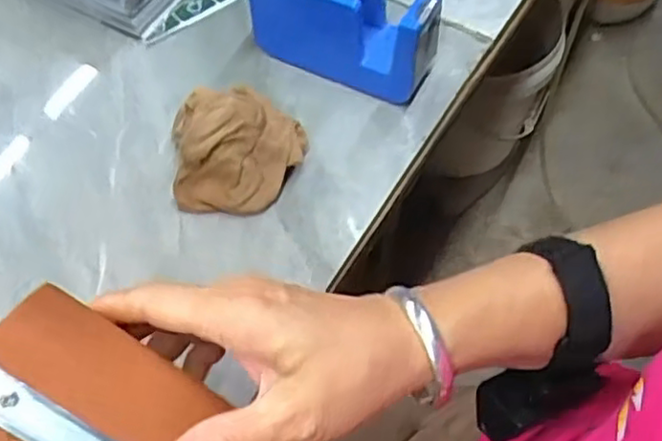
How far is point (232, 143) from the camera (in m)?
0.424
